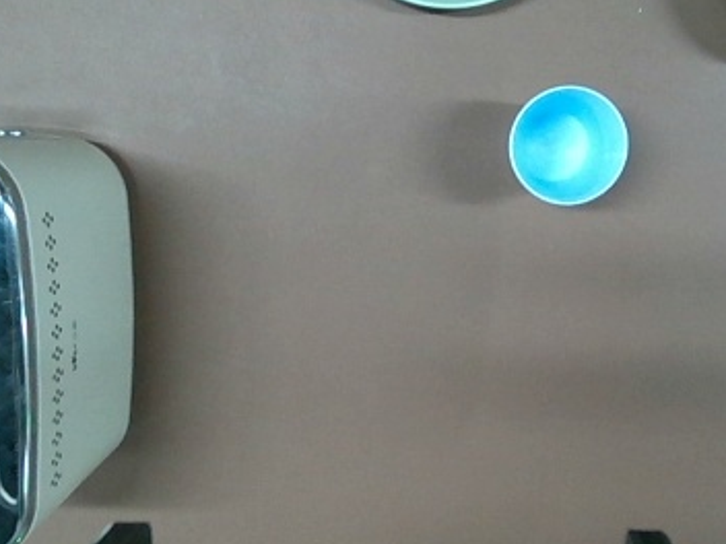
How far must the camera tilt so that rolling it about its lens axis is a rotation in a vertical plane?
About 80°
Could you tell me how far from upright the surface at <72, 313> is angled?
About 0°
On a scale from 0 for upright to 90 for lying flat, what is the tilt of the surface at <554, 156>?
About 84°
